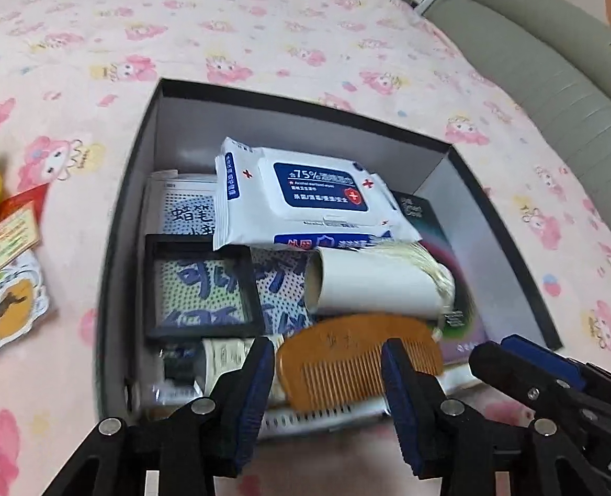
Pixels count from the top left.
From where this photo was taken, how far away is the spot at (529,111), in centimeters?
Roughly 62.4 centimeters from the viewpoint.

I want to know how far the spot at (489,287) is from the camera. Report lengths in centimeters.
Looks like 26.5 centimeters.

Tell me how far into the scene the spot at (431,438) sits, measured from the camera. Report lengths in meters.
Estimated at 0.063 meters.

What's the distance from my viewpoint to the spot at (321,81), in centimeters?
The spot at (321,81) sits about 49.4 centimeters away.

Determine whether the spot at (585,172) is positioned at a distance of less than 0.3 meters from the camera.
No.

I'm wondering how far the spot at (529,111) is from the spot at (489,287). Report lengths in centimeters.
Around 66.6 centimeters, point to point.

